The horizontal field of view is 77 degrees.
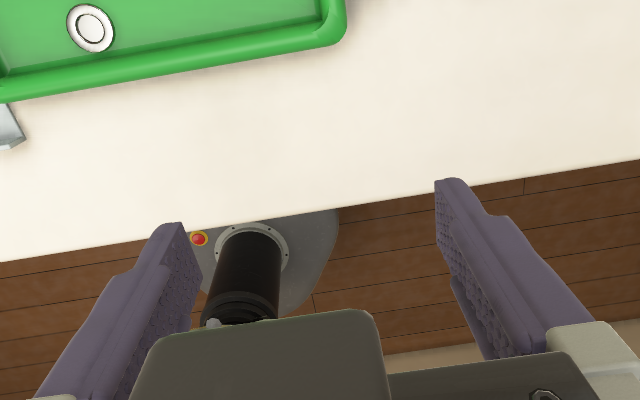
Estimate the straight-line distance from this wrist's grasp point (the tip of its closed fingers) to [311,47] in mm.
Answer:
272

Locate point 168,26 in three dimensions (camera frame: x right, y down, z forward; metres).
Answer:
(-0.145, -0.166, 0.389)

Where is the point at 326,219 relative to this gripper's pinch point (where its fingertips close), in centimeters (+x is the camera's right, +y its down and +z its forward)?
(2.0, 3.8, 89.2)

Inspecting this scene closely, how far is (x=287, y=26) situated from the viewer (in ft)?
1.27

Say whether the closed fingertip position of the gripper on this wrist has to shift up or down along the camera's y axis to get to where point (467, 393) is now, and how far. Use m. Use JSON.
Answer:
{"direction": "down", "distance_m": 0.019}

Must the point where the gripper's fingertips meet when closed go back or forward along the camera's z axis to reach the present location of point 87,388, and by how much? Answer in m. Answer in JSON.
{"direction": "back", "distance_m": 0.067}

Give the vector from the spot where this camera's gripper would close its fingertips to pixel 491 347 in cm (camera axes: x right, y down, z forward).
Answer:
(4.9, 2.7, -4.9)

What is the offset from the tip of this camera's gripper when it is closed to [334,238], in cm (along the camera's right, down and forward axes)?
(4.2, 9.0, 92.5)

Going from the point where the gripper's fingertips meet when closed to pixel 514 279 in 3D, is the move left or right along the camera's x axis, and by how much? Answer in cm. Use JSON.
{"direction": "right", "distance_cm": 5.0}

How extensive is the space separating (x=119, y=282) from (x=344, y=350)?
0.10 metres

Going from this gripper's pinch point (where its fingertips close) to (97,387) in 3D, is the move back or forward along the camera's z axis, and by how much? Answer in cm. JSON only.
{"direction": "back", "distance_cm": 6.6}

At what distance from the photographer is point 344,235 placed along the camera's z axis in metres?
1.39

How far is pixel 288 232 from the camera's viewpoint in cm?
106.3

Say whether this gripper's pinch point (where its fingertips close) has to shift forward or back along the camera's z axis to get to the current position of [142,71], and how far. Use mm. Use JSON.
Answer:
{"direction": "forward", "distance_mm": 223}

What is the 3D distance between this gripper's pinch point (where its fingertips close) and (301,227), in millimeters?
903

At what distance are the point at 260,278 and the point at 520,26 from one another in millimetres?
676

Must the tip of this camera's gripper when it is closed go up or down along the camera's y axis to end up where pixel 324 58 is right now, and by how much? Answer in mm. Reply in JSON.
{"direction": "up", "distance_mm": 158}

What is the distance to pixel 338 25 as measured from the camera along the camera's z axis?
1.211ft

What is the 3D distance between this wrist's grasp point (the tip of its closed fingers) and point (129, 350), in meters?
0.08
